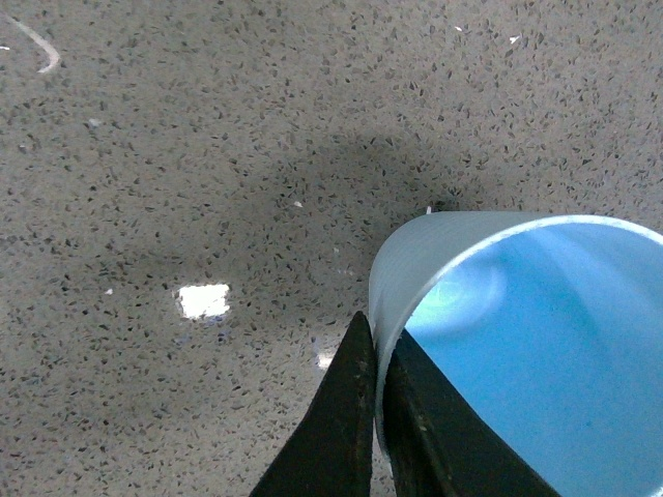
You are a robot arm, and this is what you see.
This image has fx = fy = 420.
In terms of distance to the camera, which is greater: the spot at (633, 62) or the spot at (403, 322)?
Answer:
My answer is the spot at (633, 62).
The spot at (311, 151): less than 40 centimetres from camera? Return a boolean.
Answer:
true
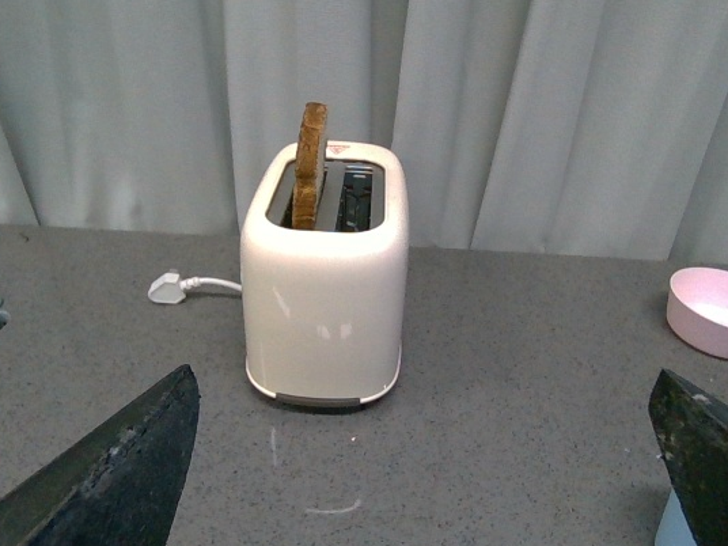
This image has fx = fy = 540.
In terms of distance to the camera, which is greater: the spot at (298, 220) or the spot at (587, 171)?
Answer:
My answer is the spot at (587, 171).
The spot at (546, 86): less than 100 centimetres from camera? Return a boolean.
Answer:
true
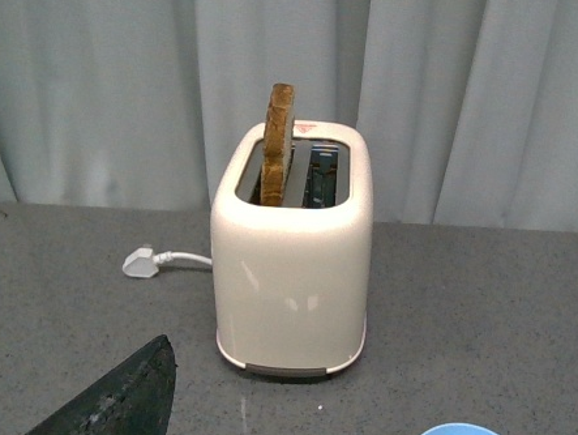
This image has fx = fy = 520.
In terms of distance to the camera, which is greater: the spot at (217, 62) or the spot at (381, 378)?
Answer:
My answer is the spot at (217, 62).
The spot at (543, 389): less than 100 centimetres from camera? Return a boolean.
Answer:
true
